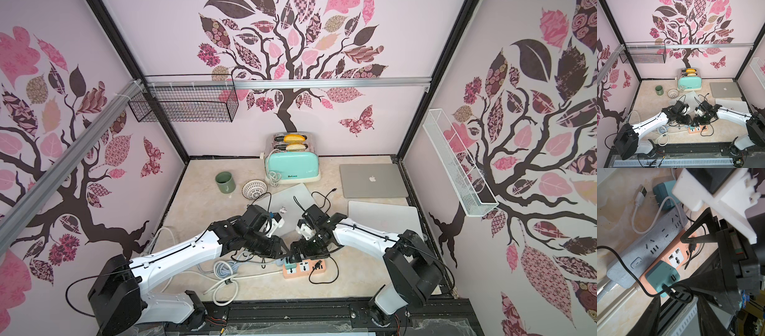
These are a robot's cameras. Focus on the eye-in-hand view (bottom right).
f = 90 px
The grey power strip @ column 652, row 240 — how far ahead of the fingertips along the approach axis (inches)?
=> 3.6 inches
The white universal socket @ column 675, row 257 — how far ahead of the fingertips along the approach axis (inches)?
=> 4.3 inches
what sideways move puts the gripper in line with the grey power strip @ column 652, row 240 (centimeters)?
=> 4.2 centimeters to the left
